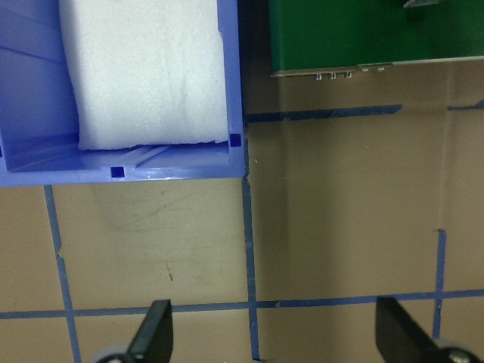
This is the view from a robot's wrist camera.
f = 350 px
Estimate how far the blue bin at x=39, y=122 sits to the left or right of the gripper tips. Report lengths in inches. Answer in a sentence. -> The off-center distance of the blue bin from the gripper centerline is 8.0 inches left.
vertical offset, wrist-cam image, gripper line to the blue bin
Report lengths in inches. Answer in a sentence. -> The vertical component of the blue bin's offset from the gripper axis, in the wrist image, is 3.7 inches up.
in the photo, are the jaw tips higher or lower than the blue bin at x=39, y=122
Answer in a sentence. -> The jaw tips are lower in the photo.
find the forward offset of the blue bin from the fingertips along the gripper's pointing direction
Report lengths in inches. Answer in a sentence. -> Counting only the direction the gripper points, the blue bin is ahead of the jaw tips by 6.9 inches.
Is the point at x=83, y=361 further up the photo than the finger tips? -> No.
